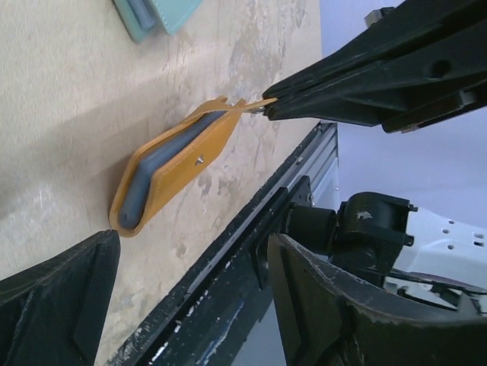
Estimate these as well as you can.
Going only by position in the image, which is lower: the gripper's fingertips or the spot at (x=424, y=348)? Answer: the spot at (x=424, y=348)
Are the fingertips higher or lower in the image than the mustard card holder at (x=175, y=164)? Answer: lower
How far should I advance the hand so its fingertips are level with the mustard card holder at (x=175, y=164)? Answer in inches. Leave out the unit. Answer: 1.9
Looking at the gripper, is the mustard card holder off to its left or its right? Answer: left
